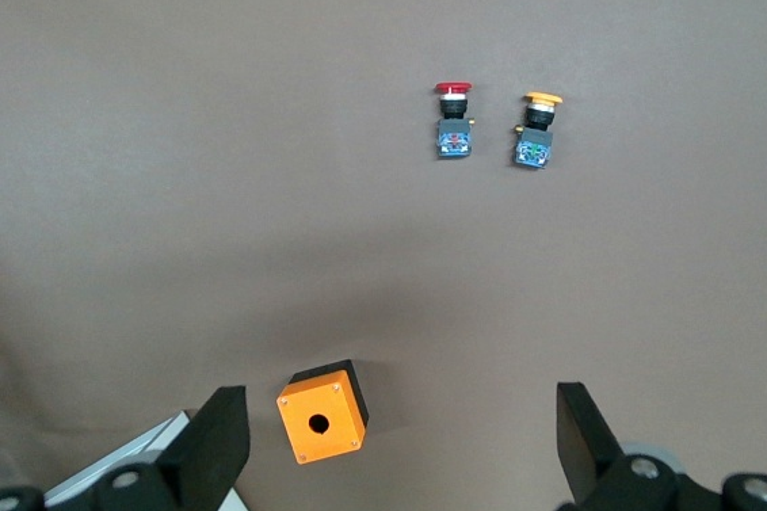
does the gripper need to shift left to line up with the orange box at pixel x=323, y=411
yep

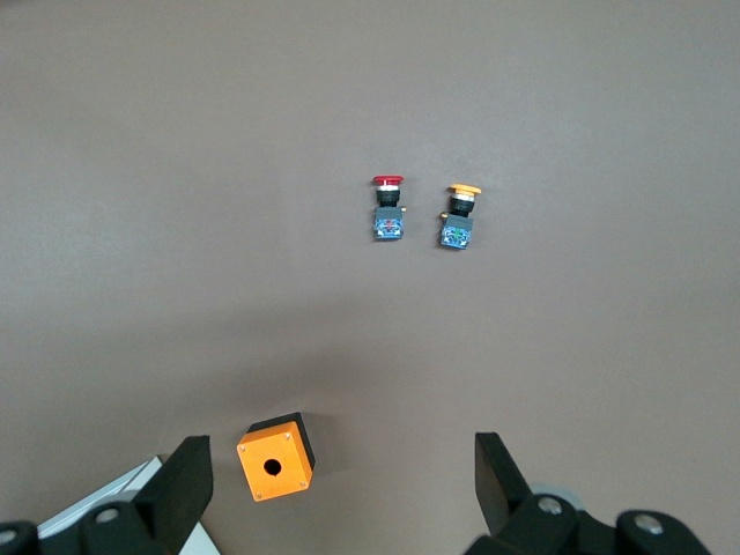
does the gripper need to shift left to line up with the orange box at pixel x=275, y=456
yep

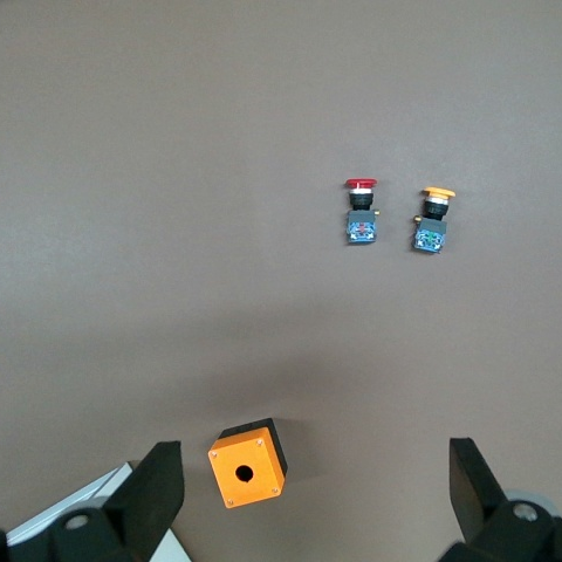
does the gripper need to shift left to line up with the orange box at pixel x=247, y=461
yep

